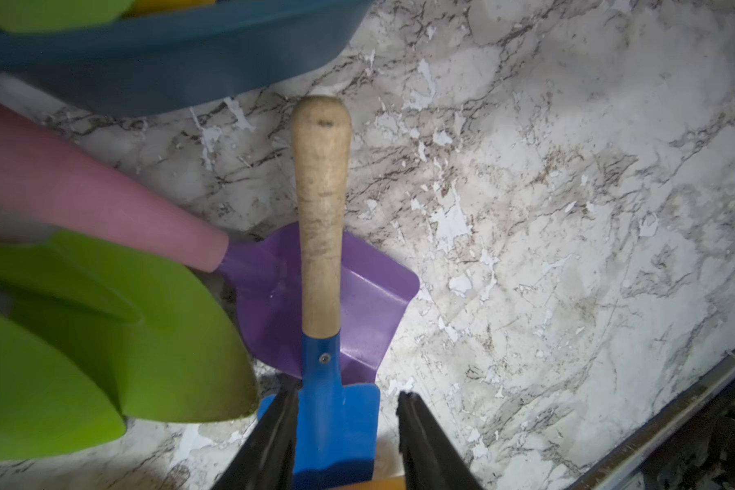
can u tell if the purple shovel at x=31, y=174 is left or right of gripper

left

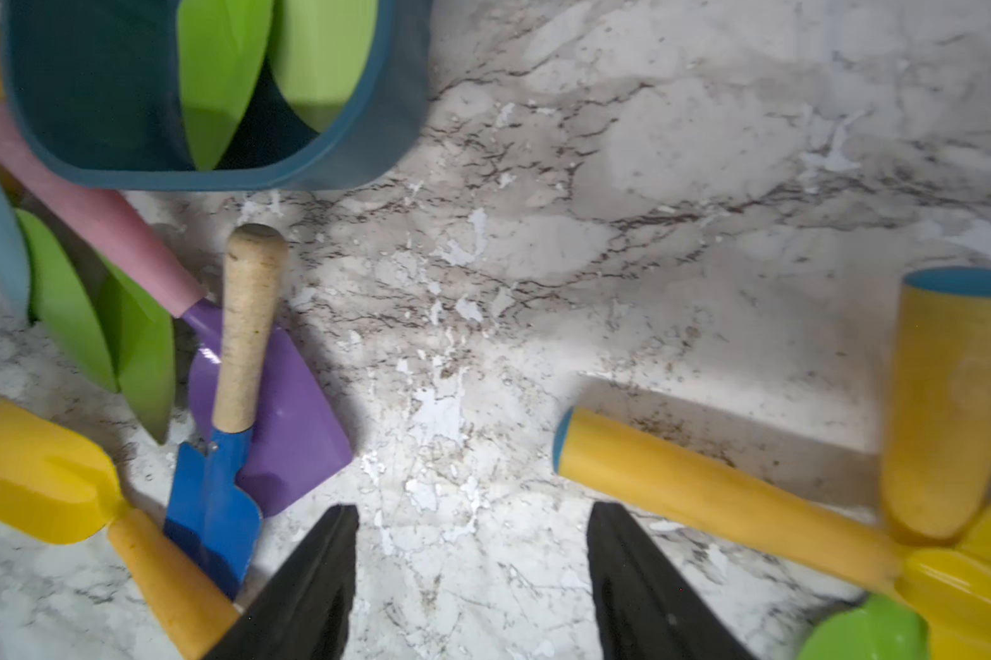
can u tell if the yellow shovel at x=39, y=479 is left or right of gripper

left

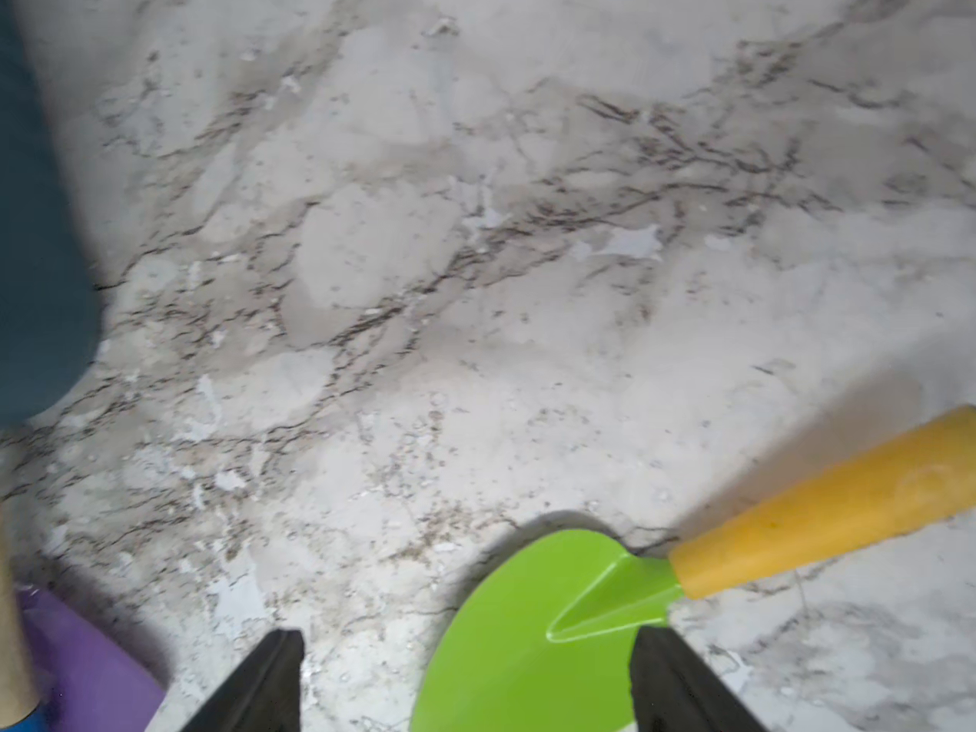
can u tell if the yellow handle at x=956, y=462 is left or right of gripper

right

